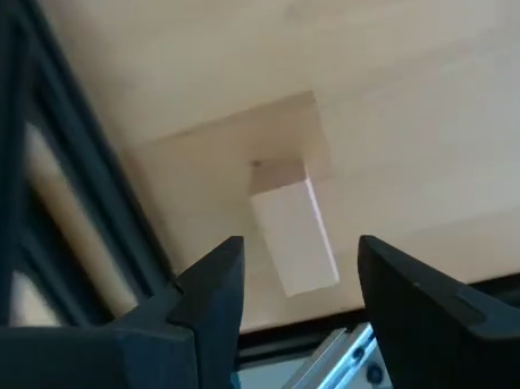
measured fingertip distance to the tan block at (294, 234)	7.9 centimetres
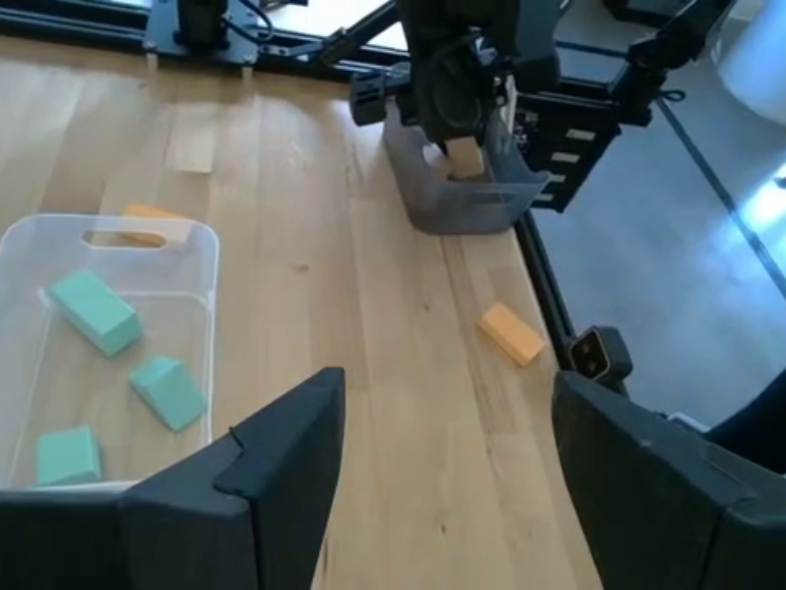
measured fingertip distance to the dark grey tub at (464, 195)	44.8 centimetres
